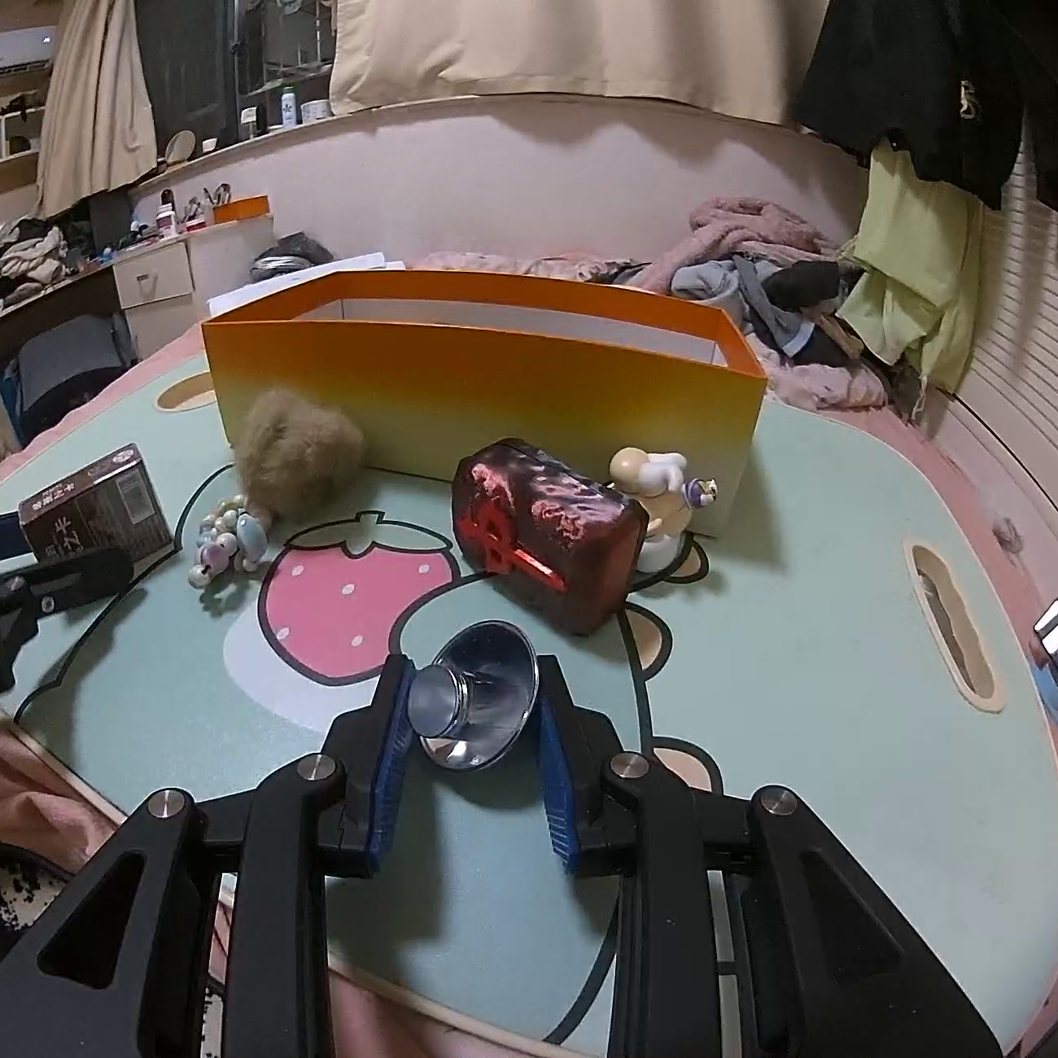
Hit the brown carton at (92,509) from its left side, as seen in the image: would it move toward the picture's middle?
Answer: yes
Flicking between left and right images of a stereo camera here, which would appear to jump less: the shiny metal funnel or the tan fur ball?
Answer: the tan fur ball
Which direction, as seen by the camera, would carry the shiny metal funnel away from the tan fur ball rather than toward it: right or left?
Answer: right
